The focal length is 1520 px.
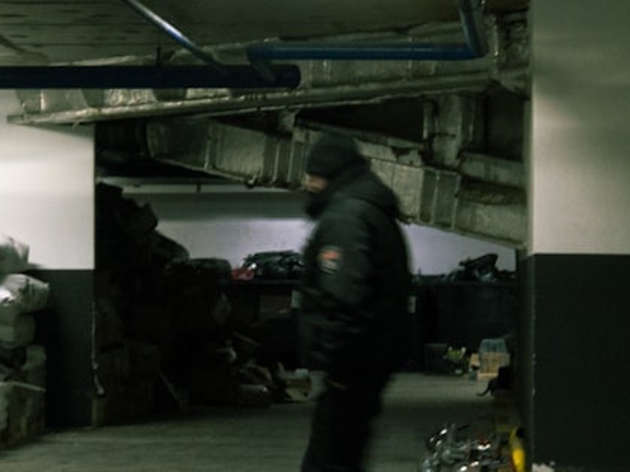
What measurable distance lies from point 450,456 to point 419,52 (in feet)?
9.39

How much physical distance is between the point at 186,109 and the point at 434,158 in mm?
2218

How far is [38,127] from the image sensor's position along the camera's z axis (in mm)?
14424

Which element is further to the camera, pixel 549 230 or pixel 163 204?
pixel 163 204

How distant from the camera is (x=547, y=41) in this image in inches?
395

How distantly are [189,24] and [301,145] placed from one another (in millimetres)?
1701

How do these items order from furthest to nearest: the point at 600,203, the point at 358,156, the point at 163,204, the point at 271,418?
the point at 163,204 → the point at 271,418 → the point at 600,203 → the point at 358,156

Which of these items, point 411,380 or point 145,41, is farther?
point 411,380

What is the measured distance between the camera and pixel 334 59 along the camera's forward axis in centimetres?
1139

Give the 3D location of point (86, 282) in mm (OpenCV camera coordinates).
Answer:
(-2191, 442, 14491)

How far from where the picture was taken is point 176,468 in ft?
36.3

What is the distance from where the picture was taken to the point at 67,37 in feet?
44.2

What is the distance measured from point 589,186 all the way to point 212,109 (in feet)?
14.8

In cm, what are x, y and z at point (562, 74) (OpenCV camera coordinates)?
(162, -105, 1002)

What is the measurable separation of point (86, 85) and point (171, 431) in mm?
4136

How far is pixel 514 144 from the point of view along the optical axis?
13440 millimetres

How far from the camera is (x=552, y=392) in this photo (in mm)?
9663

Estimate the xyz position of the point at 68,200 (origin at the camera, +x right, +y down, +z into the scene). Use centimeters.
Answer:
(-236, -34, 1447)

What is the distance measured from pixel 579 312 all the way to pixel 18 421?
18.0ft

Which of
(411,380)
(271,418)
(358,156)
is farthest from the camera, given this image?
(411,380)

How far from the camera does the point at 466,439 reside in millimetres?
10906

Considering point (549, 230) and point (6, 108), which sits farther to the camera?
point (6, 108)

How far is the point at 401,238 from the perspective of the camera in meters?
5.45
